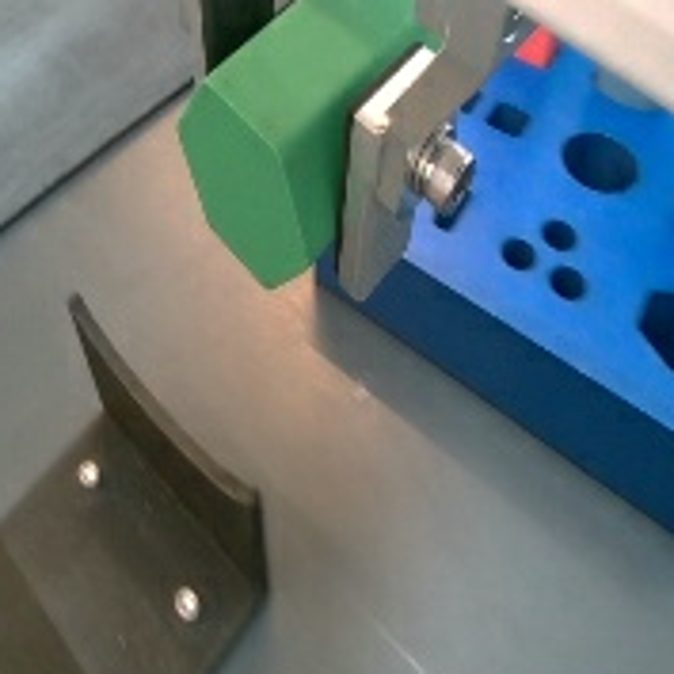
The distance from the camera to the point at (x=344, y=32) is 12 centimeters.
The range offset of the point at (x=599, y=325) beyond the point at (x=394, y=207) is 19 centimeters.
Between the point at (x=630, y=413) and the point at (x=394, y=207), the distance is 21 centimeters.
The estimated depth of the point at (x=298, y=211) from the camera is 12 centimeters.
The point at (x=630, y=413) is at a depth of 29 centimeters.
